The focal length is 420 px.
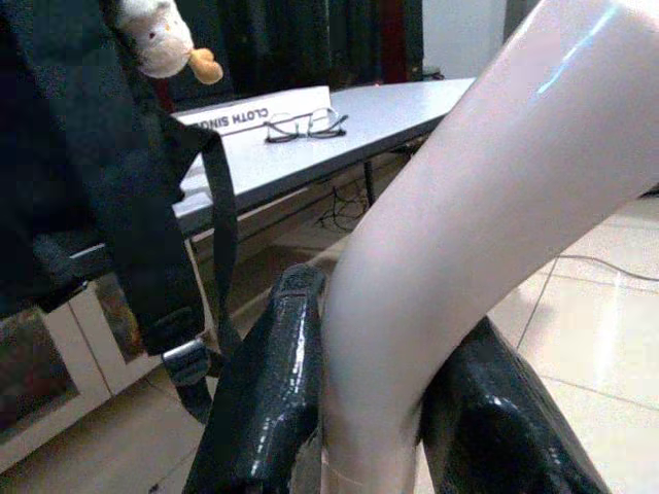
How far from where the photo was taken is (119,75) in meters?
0.229

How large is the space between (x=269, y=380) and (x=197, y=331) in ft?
0.847

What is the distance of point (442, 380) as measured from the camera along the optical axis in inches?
2.60

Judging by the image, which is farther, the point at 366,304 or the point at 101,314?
the point at 101,314

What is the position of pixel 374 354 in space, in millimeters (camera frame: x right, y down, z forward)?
(8, 18, 65)

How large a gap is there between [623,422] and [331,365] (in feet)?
3.419

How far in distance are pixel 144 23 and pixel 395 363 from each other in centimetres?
39.3

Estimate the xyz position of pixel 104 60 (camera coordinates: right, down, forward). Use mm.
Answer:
(-118, -97, 221)

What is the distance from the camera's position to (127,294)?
0.251 m

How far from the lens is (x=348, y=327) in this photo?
0.067 metres

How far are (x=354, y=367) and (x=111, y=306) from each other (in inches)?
42.84

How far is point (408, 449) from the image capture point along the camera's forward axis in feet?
0.250

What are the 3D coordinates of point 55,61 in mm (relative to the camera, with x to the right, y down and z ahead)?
(-132, -88, 203)

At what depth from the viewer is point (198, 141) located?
385 mm

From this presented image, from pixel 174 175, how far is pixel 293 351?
355 millimetres

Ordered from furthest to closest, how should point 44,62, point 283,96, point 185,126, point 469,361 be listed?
point 283,96 → point 185,126 → point 44,62 → point 469,361

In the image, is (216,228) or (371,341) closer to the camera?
(371,341)

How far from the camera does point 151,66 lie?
0.382 meters

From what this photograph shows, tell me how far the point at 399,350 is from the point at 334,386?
0.015m

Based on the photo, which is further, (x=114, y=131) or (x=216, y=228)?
(x=216, y=228)

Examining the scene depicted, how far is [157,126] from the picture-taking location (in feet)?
1.158

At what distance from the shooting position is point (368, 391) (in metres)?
0.068

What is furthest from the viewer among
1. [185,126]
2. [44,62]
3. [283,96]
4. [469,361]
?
[283,96]
